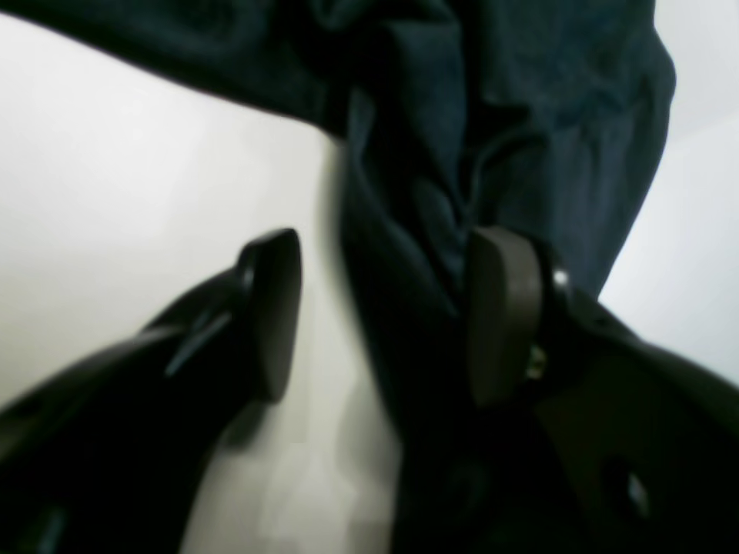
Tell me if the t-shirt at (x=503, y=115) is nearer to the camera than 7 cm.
no

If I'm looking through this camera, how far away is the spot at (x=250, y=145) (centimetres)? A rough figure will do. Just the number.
12

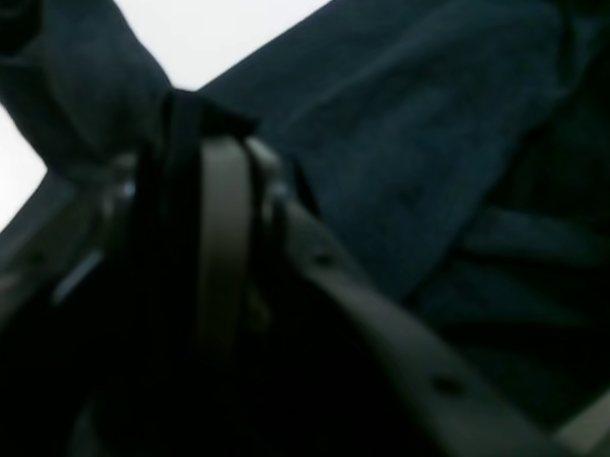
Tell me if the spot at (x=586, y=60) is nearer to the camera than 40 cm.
yes

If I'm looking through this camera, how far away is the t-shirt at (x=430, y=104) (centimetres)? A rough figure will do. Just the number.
20

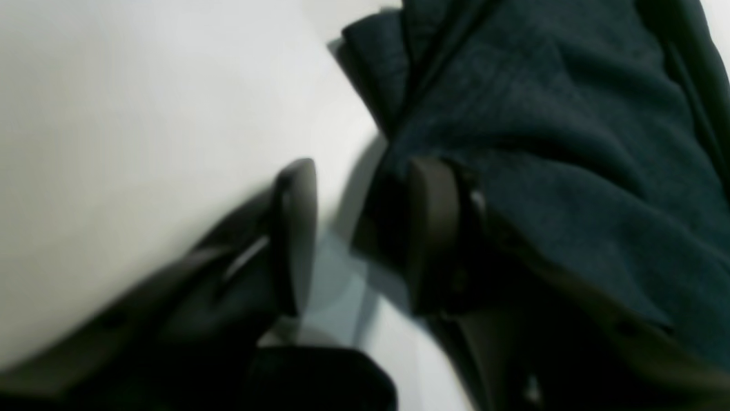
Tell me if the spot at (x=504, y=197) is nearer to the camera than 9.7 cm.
no

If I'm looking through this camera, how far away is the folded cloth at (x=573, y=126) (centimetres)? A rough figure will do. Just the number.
15

